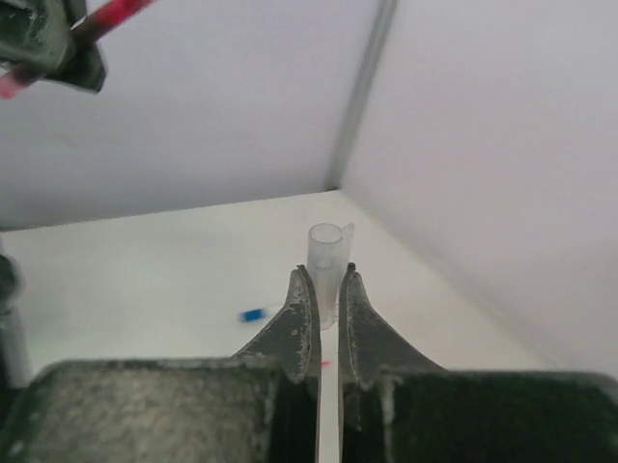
(1) I want to know how far the spot at pixel (215, 181) is from the camera. Measure in centimeters. Reply in plain English.
Solution: It's about 90.9 centimeters away.
(2) Looking at this photo, what's the depth of the spot at pixel (357, 332), in centimeters? Reply in plain English.
Solution: Approximately 8.9 centimeters.
(3) The spot at pixel (70, 393) is how far from the camera, in centimeters? Reply in plain English.
Solution: Depth: 3.4 centimeters.
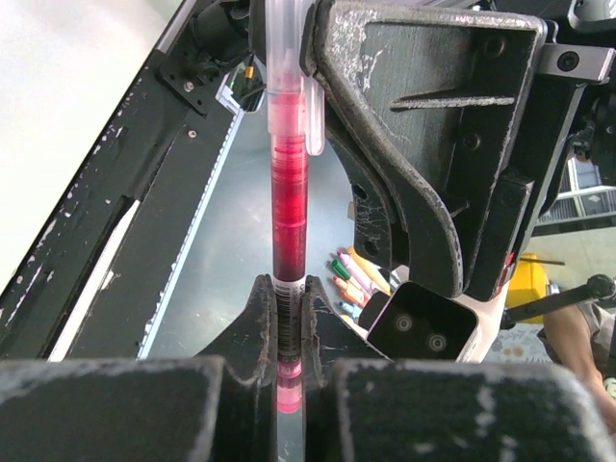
(4) I want to know how far the spot at pixel (514, 50) is from the camera. Measure in centimeters. Reply in plain English.
Solution: It's about 12.5 centimeters away.
(5) Looking at this photo, what's the depth of the spot at pixel (171, 347), in centimeters? Reply in plain English.
Solution: Approximately 40.3 centimeters.
(6) The spot at pixel (436, 43) is how far from the camera, in centimeters? Reply in plain English.
Solution: Depth: 11.7 centimeters.
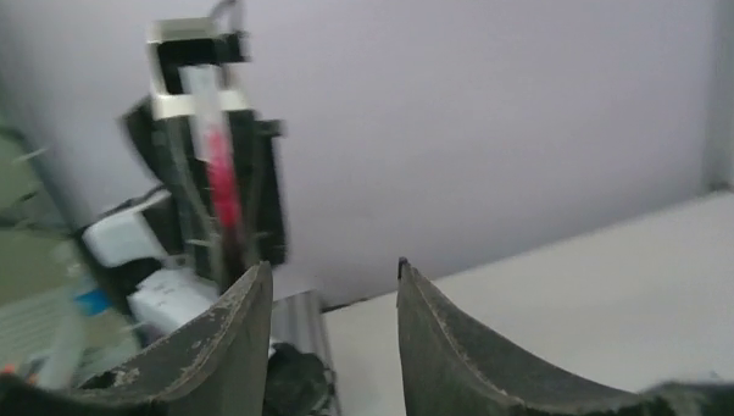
(7) I want to know how far the spot at pixel (1, 275) is from the camera. Measure in centimeters. Reply in plain English.
Solution: It's about 86.8 centimeters away.
(8) Looking at this photo, what's the depth of the spot at pixel (574, 184), in centimeters? Reply in plain English.
Solution: Approximately 90.5 centimeters.
(9) The spot at pixel (579, 254) is how far from the camera, in centimeters? Reply in plain English.
Solution: Depth: 81.7 centimeters.
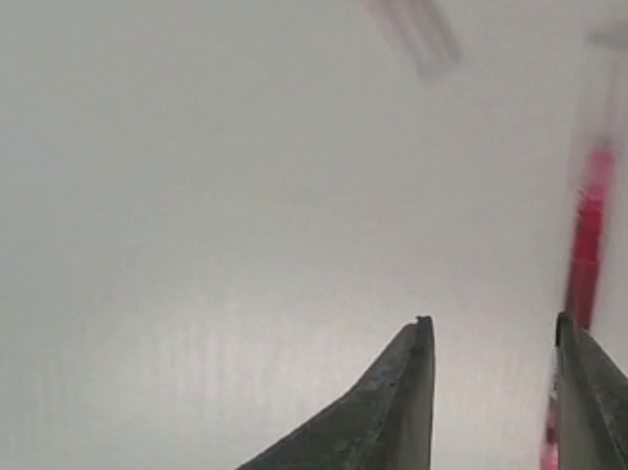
(10) I want to know how far the spot at pixel (173, 215) is from the camera. Measure in centimeters. Reply in plain English.
Solution: It's about 27.8 centimeters away.
(11) Looking at this photo, what's the depth of the spot at pixel (613, 436), in centimeters? Reply in plain English.
Solution: Approximately 8.6 centimeters.
(12) The spot at pixel (350, 199) is how far from the camera, in centimeters? Reply in plain English.
Solution: Depth: 26.2 centimeters.
